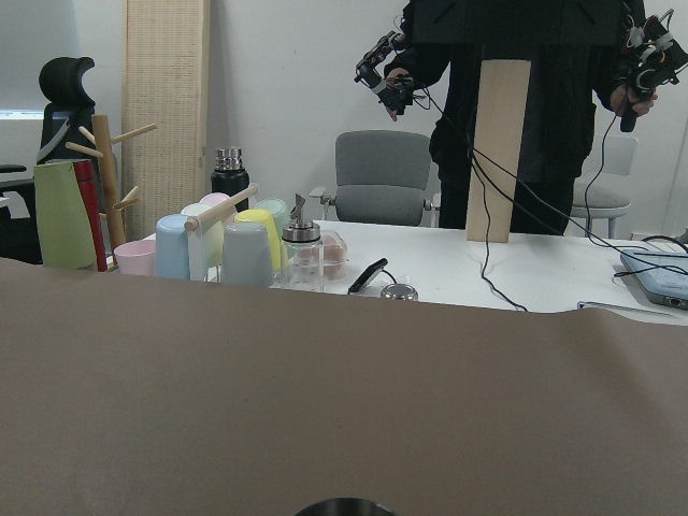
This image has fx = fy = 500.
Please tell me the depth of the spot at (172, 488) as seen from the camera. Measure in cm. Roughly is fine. Somewhere near 32 cm.
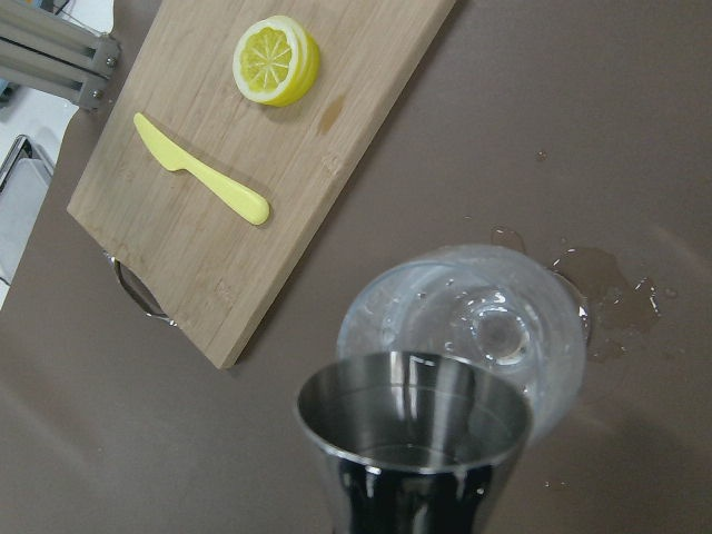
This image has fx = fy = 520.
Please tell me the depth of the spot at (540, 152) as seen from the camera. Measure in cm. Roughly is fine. Somewhere near 32 cm.
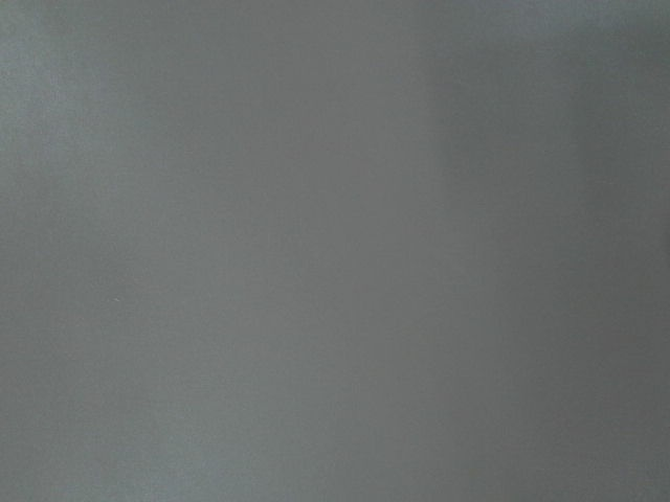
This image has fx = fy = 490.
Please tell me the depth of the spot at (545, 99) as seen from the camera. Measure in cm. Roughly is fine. Somewhere near 35 cm.
